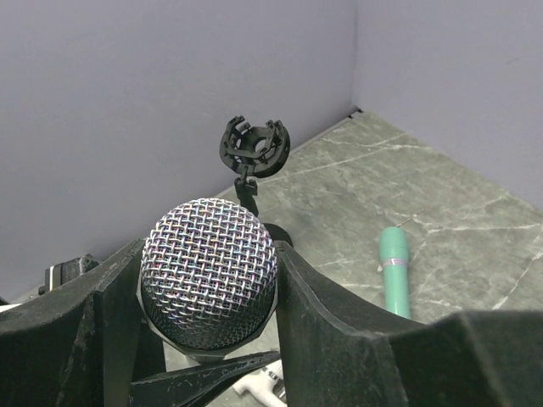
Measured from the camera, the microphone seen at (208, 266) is 4.6 in away.
